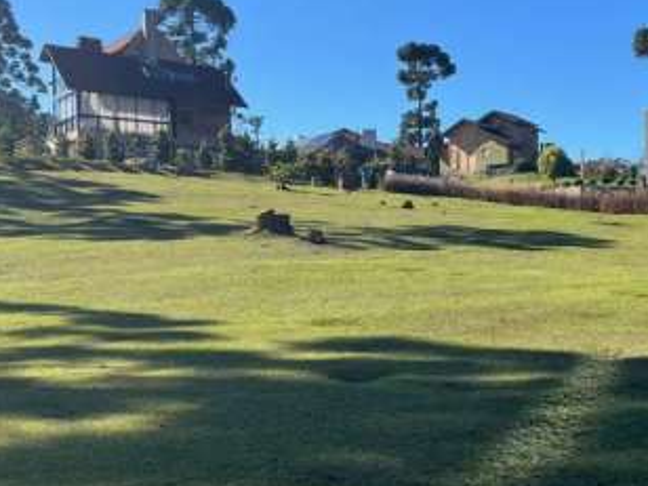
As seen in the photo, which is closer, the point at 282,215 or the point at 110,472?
the point at 110,472

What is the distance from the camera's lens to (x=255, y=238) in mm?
13815

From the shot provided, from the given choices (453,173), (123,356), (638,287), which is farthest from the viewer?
(453,173)

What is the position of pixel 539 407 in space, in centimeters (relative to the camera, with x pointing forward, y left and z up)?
(409, -97, -74)

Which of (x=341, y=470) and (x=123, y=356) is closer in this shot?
(x=341, y=470)

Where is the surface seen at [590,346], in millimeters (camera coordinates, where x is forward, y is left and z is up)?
(5556, -1631, -631)

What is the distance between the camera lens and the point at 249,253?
12210 millimetres

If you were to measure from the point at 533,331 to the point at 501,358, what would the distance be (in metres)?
1.03

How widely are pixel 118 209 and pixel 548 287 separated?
1309cm

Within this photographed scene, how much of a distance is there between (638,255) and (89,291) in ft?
23.8

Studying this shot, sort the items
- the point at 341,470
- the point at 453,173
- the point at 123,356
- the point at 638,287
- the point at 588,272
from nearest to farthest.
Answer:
the point at 341,470 < the point at 123,356 < the point at 638,287 < the point at 588,272 < the point at 453,173

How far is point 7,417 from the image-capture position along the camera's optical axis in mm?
4295

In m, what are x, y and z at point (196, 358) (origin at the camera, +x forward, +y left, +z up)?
(5.47, 0.72, -0.67)

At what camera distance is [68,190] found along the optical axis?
979 inches

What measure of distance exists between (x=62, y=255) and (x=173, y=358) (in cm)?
758

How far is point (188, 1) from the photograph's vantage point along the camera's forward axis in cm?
6682

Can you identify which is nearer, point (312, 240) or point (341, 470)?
point (341, 470)

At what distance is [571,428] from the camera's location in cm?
371

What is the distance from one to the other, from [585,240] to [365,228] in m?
3.84

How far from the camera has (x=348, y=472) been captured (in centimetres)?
328

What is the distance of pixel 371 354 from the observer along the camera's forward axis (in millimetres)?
5511

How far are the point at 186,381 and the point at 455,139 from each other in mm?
68591

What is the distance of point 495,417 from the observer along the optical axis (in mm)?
3931
